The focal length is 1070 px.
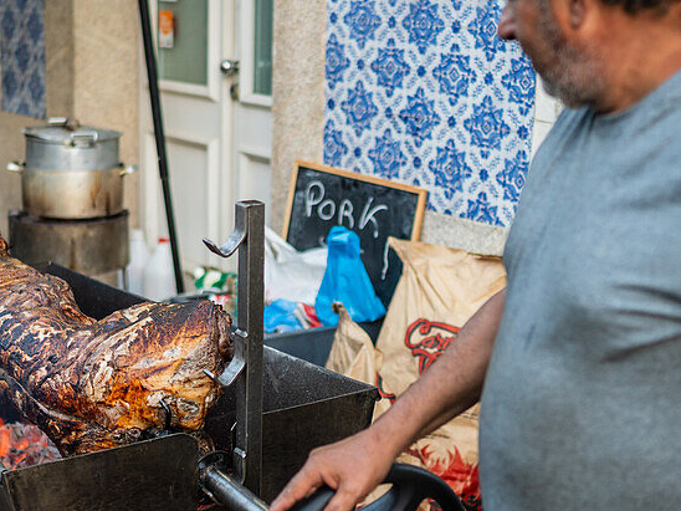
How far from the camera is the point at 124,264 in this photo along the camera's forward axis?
5431 millimetres

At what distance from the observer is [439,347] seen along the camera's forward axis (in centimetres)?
355

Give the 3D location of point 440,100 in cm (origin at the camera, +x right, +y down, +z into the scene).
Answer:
(38, -58, 401)

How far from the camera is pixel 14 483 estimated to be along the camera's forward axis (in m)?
1.85

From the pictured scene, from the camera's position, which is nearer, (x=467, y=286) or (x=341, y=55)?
(x=467, y=286)

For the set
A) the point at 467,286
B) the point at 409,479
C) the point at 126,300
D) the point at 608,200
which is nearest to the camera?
the point at 608,200

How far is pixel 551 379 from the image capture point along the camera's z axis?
1356 mm

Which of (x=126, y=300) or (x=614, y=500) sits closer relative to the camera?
(x=614, y=500)

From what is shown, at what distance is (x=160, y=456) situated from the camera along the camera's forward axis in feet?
6.57

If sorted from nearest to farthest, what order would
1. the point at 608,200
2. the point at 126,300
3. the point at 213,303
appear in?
1. the point at 608,200
2. the point at 213,303
3. the point at 126,300

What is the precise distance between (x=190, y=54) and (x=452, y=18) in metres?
2.42

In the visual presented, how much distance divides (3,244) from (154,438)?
1.24 m

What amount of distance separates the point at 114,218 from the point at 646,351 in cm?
428

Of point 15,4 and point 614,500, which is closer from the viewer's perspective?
point 614,500

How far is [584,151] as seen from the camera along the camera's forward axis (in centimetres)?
140

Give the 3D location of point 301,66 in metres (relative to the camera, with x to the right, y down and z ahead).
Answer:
(-0.17, -0.82, 4.63)

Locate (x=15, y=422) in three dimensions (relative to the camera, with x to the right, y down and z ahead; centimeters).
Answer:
(-86, 44, 285)

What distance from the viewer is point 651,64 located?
1.33m

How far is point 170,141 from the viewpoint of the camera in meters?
6.25

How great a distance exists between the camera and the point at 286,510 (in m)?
1.68

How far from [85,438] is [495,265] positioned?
1783 mm

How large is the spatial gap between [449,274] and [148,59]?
2115 mm

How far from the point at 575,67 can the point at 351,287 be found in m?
2.79
